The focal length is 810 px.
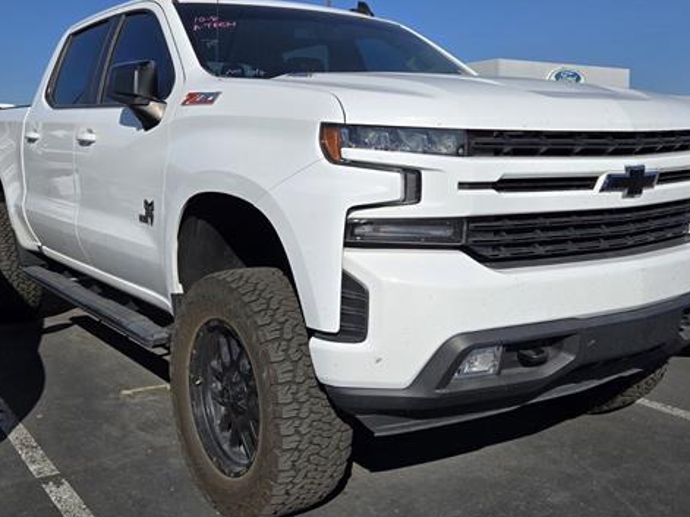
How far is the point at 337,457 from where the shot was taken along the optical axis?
2.83 m

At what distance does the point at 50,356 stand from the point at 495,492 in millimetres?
3238

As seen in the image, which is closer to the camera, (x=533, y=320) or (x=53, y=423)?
(x=533, y=320)

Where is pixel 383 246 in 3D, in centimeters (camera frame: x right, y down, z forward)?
(12, -4, 248)

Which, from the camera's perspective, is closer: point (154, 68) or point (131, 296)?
point (154, 68)

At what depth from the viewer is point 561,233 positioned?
274 centimetres

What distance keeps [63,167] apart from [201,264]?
160cm

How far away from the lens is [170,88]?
3.59 meters

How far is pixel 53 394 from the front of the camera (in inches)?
181

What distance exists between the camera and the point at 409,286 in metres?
2.42

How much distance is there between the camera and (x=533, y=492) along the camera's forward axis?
11.1 feet

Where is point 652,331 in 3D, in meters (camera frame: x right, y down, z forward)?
(1.09, 0.26, 2.89)

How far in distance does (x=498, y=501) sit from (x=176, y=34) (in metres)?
2.46

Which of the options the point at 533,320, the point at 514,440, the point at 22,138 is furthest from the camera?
the point at 22,138

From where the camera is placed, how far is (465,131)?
8.22 ft

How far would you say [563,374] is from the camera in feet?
8.83

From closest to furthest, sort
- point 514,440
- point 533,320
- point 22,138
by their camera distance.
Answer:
point 533,320, point 514,440, point 22,138

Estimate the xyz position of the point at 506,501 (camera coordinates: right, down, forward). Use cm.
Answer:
(64, 97, 330)

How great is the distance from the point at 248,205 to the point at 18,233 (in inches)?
122

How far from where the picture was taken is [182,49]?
11.8 ft

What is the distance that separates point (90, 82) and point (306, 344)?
2.63 m

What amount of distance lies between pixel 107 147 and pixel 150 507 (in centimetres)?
173

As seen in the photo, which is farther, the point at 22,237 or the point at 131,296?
the point at 22,237
